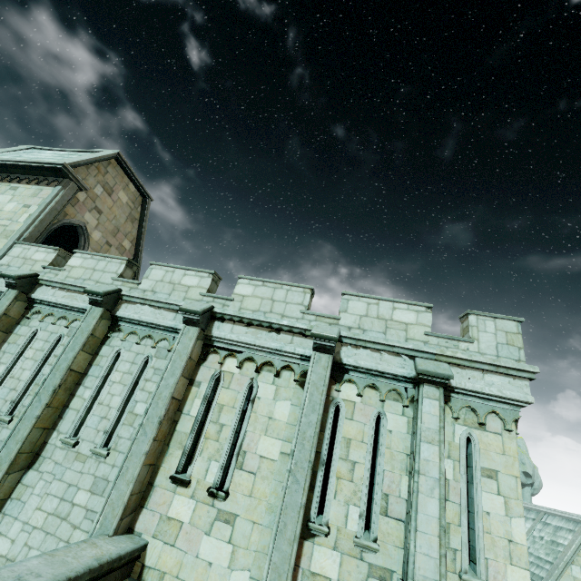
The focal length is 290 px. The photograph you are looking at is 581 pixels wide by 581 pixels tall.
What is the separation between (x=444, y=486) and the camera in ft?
18.9

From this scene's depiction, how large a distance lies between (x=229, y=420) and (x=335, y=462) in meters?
2.69

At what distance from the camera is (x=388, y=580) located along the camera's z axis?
5430 millimetres

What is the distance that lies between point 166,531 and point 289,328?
5155 millimetres

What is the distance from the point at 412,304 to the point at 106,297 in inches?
347

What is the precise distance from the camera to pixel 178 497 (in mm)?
6523

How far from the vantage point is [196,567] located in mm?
5824

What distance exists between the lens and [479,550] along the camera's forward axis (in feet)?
17.9

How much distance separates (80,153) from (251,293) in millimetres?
13413

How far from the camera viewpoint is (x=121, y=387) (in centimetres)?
796

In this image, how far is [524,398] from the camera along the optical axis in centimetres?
638

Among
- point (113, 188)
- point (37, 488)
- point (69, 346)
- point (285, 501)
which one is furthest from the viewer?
point (113, 188)

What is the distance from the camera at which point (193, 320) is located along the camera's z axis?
789 cm

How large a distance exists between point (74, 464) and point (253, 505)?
15.0ft

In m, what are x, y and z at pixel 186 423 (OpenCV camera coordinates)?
(-2.61, 3.34, 7.29)

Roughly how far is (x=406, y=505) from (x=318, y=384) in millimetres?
2919

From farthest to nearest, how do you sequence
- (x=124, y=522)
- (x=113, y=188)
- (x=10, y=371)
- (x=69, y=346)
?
(x=113, y=188), (x=10, y=371), (x=69, y=346), (x=124, y=522)

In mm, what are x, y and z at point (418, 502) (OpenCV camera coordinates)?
(2495, 4147, 5684)

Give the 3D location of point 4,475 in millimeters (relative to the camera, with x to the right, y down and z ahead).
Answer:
(-6619, 4283, 6734)

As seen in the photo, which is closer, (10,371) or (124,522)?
(124,522)

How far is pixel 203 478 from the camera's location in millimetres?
6637

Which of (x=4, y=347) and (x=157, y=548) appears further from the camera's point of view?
(x=4, y=347)

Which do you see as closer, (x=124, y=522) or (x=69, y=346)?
(x=124, y=522)
